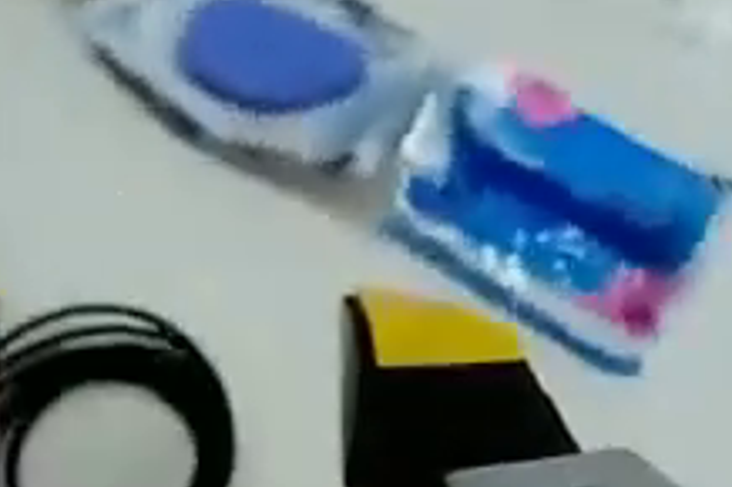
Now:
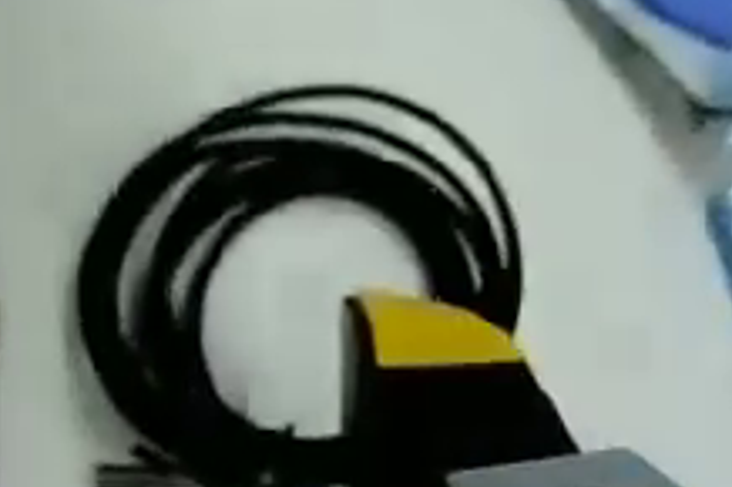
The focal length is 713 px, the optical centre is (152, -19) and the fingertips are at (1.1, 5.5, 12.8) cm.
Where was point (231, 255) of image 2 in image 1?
[27, 453]
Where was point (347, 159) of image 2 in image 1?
[73, 355]
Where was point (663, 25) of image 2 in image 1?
[282, 116]
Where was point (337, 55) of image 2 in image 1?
[36, 286]
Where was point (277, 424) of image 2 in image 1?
out of view
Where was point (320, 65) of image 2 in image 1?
[28, 299]
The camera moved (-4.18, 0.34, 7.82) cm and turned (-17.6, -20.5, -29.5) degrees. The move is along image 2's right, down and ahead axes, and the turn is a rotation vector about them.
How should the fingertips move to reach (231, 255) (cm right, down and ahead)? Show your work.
Same point in image 1: (27, 453)
Lens distortion: too large to triangulate
Depth ≈ 17.4 cm
Right of the camera ≈ 2.0 cm
Down from the camera ≈ 7.1 cm
Offset = (right, down, depth) − fingertips = (2.0, 7.1, 17.4) − (1.1, 5.5, 12.8) = (0.9, 1.6, 4.6) cm
Would the fingertips close on that exact spot? no
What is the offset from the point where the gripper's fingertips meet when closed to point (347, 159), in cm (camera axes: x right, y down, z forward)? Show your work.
Same point in image 1: (73, 355)
Lens distortion: too large to triangulate
Depth ≈ 18.9 cm
Right of the camera ≈ 5.4 cm
Down from the camera ≈ 5.0 cm
Offset = (right, down, depth) − fingertips = (5.4, 5.0, 18.9) − (1.1, 5.5, 12.8) = (4.3, -0.5, 6.1) cm
Would the fingertips close on that exact spot? no
